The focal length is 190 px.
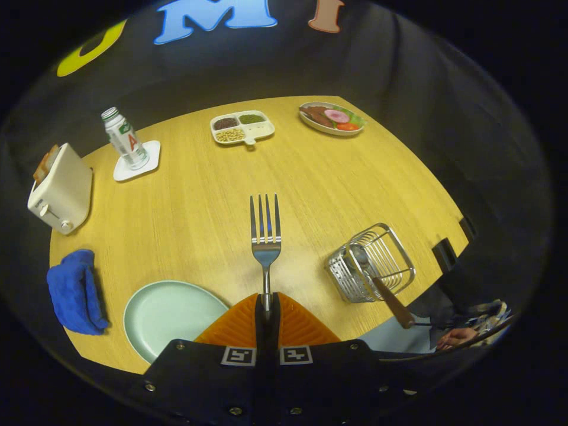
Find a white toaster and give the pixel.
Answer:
(59,189)

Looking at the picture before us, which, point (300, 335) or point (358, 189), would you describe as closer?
point (300, 335)

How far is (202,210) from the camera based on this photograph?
32.2 cm

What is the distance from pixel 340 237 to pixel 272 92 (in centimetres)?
62.6

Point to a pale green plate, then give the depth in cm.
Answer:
(165, 313), 20.3 cm

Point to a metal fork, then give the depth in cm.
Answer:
[267,253], 14.7 cm

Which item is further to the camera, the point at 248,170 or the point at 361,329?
the point at 248,170

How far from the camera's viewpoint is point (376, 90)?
65.5 cm

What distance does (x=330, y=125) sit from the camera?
0.490 metres

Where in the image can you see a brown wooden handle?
(389, 299)

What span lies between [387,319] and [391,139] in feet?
2.105

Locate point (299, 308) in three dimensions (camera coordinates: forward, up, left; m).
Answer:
(0.113, -0.074, -0.011)

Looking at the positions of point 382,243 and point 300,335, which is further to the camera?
point 382,243

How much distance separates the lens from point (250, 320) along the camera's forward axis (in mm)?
98

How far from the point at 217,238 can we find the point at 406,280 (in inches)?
13.94

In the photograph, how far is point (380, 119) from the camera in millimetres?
789

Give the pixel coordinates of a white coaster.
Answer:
(153, 153)

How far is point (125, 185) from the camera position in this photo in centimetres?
32.0

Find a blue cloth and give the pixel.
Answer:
(76, 291)

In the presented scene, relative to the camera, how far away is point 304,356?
0.057 m

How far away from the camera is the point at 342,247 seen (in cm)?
25.6

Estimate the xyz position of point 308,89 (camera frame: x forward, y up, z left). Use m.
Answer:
(0.601, 0.565, -0.109)

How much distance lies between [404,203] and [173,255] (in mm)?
494
